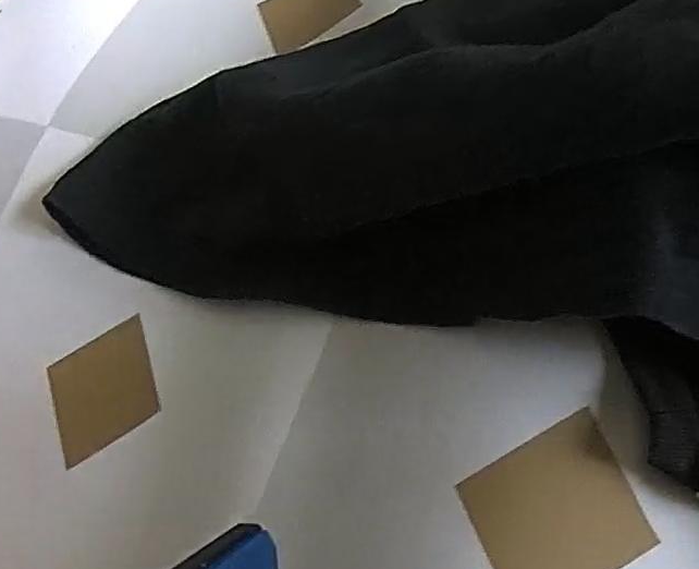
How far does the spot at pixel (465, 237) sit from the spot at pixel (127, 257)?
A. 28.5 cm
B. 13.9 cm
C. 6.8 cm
B
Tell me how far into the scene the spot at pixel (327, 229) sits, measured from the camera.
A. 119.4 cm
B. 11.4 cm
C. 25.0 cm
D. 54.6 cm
C
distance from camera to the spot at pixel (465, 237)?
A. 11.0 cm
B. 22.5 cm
B
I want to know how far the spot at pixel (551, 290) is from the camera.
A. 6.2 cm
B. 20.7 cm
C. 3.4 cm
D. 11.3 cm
B
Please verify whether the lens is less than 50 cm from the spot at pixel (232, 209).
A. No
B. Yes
B
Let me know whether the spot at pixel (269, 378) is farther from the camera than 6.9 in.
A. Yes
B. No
A
